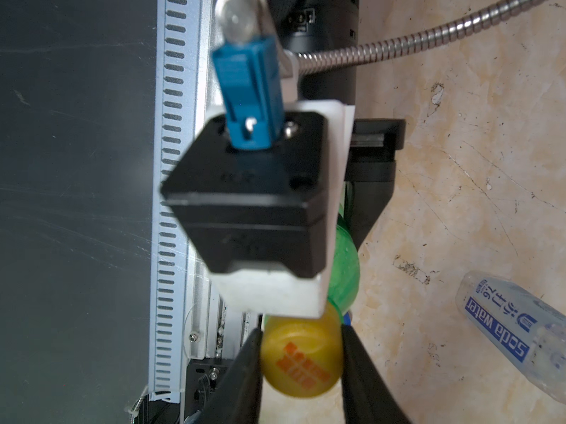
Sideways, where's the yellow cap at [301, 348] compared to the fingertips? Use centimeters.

0.1 centimeters left.

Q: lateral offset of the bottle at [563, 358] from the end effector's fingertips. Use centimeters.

20.9 centimeters right.

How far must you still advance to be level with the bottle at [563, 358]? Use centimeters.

6.0 centimeters.

